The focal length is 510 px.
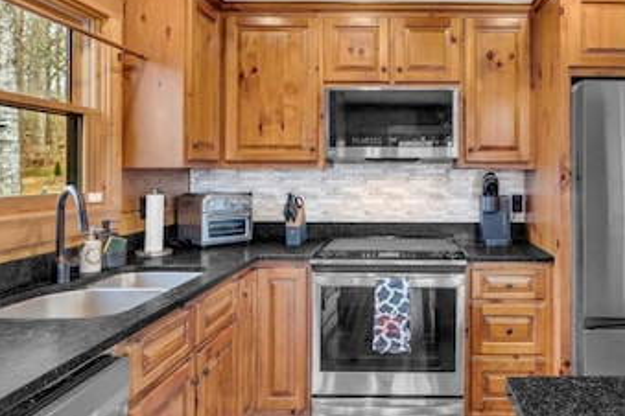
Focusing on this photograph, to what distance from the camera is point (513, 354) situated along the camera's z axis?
2546 millimetres

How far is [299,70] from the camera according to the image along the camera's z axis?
298cm

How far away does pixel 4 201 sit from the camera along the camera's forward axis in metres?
2.07

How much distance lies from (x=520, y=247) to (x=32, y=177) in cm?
238

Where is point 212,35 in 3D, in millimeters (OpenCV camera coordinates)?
(-533, -980, 2921)

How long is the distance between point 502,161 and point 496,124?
219 millimetres

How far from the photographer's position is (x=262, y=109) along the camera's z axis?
305 centimetres

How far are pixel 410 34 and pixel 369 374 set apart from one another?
1.88 metres

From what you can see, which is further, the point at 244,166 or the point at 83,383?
the point at 244,166

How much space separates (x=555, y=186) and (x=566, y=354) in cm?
83

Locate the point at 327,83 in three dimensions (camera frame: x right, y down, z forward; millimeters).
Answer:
(102, -733, 2930)

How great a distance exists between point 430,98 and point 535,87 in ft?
2.01

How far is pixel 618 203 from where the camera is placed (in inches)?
83.2

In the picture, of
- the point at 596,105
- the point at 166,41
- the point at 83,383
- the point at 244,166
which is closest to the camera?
the point at 83,383

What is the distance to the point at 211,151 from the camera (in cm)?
295

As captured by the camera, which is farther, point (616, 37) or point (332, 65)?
point (332, 65)

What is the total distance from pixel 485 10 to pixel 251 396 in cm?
245

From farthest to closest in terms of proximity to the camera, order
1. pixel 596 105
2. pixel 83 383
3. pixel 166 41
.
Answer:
pixel 166 41 > pixel 596 105 > pixel 83 383

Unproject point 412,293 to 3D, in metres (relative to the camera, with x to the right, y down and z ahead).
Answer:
(0.51, 0.42, 2.52)

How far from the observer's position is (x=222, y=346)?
2332mm

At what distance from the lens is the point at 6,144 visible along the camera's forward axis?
214 centimetres

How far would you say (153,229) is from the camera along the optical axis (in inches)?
107

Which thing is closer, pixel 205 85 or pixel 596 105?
pixel 596 105
